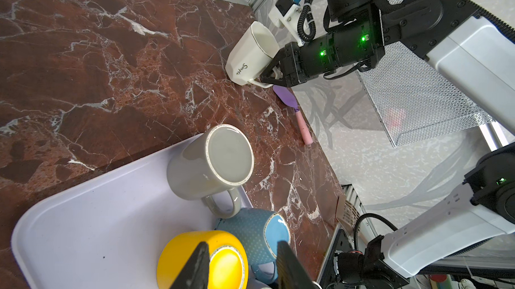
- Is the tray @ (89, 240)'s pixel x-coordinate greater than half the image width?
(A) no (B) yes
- (A)
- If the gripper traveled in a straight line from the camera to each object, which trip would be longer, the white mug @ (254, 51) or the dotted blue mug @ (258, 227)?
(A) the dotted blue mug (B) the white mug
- (B)
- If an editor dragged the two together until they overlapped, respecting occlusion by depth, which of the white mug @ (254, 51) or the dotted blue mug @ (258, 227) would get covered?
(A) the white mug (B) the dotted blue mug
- (A)
